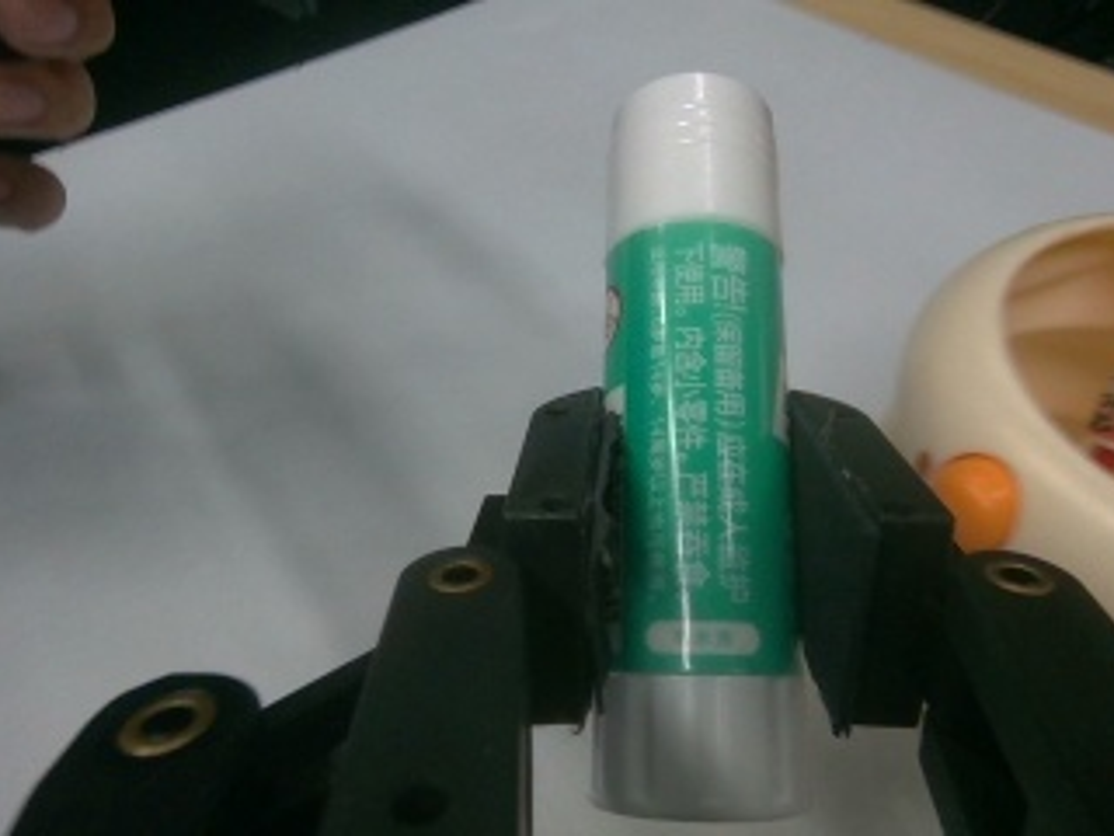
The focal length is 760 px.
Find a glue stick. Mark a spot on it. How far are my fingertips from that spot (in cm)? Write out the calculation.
Where the fingertips would meet: at (678, 461), depth ≈ 11.2 cm
Glue stick: at (704, 694), depth ≈ 7.6 cm
Ahead = object depth - fingertip depth = 7.6 - 11.2 = -3.6 cm
Right of the fingertips ≈ 0.0 cm
Down from the fingertips ≈ 2.1 cm
Straight-line distance = sqrt(ahead^2 + right^2 + down^2) = sqrt((-3.6)^2 + 0.0^2 + 2.1^2) = 4.2 cm
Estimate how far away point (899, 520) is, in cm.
6.5
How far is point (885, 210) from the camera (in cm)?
31.7
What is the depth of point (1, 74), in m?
0.169
